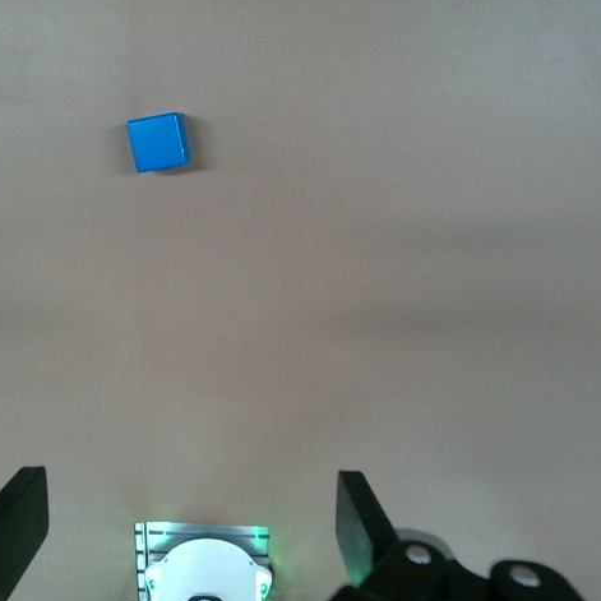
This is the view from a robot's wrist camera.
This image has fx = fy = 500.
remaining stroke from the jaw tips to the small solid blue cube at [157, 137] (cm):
33.4
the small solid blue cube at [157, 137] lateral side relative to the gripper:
left
